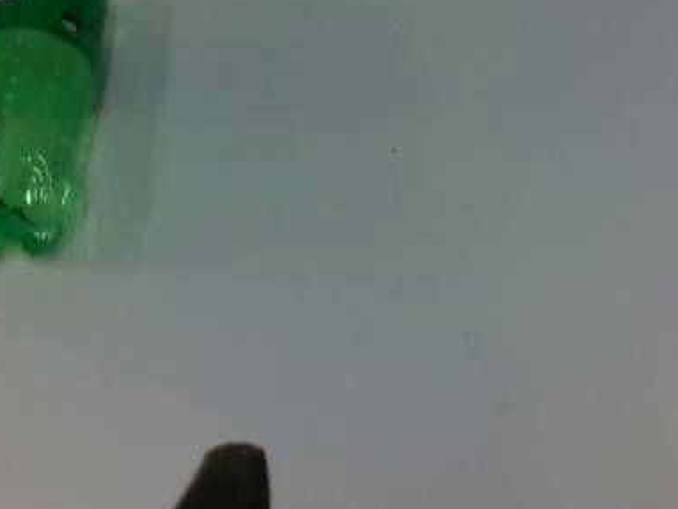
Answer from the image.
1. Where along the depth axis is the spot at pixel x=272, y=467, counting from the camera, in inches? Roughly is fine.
17in from the camera.
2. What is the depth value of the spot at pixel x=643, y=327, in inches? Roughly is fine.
Around 18in.
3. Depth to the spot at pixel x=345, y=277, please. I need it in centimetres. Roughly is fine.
Approximately 48cm.
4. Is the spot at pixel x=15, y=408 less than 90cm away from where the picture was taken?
yep
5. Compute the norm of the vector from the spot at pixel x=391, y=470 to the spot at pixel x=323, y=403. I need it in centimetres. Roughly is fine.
4cm
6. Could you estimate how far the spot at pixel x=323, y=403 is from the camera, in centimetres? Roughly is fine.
Around 44cm.
